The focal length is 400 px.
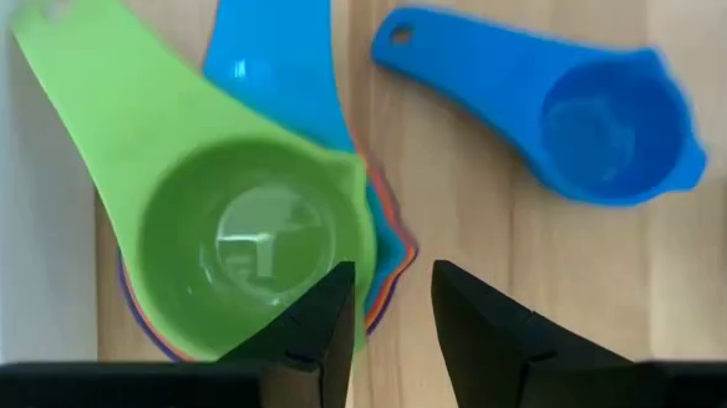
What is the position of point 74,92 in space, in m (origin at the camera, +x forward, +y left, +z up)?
(0.112, 0.082, 0.031)

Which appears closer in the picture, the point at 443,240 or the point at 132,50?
the point at 132,50

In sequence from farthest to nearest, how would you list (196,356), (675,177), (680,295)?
(680,295)
(675,177)
(196,356)

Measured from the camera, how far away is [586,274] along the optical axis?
0.615 ft

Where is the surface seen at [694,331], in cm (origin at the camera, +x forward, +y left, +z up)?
(19.2, -15.9, -6.2)

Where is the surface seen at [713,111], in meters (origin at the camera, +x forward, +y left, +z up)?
(0.196, -0.169, 0.045)

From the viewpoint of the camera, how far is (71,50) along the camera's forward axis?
115 millimetres

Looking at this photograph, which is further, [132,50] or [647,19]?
[647,19]

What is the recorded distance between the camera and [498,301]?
7.9 cm

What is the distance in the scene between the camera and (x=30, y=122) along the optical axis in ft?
0.418

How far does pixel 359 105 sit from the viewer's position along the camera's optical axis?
179mm

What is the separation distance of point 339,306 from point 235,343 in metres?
0.058

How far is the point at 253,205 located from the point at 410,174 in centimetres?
7.3

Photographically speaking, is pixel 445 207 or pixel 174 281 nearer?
pixel 174 281

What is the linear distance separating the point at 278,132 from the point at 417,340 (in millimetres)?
114

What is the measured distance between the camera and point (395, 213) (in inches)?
7.06

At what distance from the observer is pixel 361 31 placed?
0.592 feet

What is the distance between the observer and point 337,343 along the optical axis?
0.240 ft

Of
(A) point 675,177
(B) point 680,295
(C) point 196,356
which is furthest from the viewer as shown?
(B) point 680,295

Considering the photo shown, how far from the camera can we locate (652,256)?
19.1 cm

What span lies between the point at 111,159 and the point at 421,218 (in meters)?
0.120

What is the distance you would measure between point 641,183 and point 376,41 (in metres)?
0.123
